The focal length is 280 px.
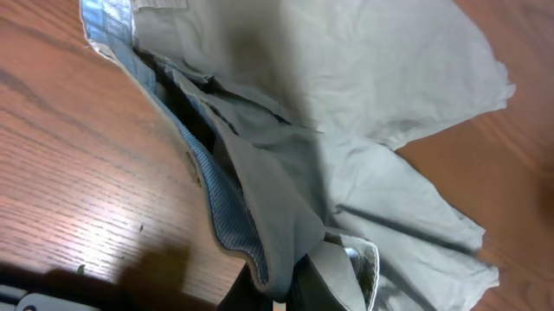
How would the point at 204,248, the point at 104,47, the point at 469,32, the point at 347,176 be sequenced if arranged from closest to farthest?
the point at 104,47 < the point at 204,248 < the point at 347,176 < the point at 469,32

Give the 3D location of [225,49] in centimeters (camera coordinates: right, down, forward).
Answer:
(-5.8, -11.5, 30.4)

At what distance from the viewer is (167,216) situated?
0.29 meters

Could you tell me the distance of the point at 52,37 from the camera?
25.2 cm

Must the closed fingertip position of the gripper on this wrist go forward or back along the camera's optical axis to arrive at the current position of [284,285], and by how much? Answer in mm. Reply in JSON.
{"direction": "back", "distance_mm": 25}

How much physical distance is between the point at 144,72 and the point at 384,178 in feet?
1.01

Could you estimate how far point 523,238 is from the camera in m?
0.49

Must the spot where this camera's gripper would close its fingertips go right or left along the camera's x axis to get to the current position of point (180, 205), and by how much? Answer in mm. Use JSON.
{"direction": "left", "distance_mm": 102}

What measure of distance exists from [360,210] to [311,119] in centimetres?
13.5

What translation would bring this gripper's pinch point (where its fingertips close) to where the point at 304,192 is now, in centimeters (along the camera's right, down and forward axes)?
(3.1, 0.9, 23.9)

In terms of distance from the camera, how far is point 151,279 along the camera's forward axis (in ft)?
0.93

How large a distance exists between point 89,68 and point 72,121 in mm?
52

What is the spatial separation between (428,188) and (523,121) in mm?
258

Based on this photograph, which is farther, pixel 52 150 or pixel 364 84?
pixel 364 84

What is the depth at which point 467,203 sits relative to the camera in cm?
44.0

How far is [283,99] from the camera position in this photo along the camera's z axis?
33.0 cm

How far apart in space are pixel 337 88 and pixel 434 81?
16.0 centimetres

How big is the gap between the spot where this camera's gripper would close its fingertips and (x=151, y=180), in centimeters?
22.7

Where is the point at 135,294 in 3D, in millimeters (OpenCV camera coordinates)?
(-144, 139, 278)

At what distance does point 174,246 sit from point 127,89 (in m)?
0.17

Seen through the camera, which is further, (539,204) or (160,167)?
(539,204)

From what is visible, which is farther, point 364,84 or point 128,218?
point 364,84

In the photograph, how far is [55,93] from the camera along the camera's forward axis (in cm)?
25.3

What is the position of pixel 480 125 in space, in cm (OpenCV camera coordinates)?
(32.3, -4.9, 44.7)

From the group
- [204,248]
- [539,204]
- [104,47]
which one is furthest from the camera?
[539,204]

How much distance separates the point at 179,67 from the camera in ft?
0.92

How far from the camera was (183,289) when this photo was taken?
0.965ft
